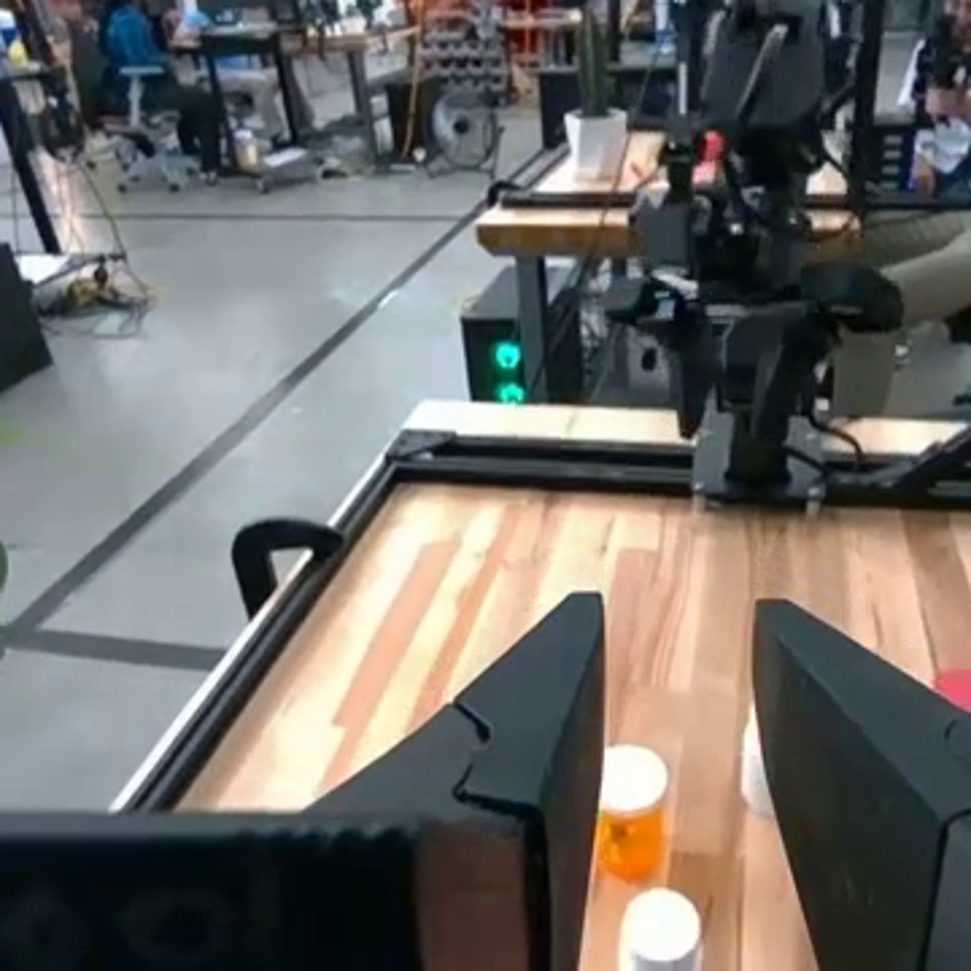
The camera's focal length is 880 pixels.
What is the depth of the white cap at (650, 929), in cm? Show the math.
Actual size ≈ 3.6 cm
Edges: (621, 929), (699, 929)
Size in pixels = 699 - 621 = 78 px
Depth = focal length · actual size / size in pixels = 880 · 3.6 / 78 = 40.6 cm
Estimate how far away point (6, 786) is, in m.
1.69
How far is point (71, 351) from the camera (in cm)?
365.2
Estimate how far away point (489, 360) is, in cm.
242.8
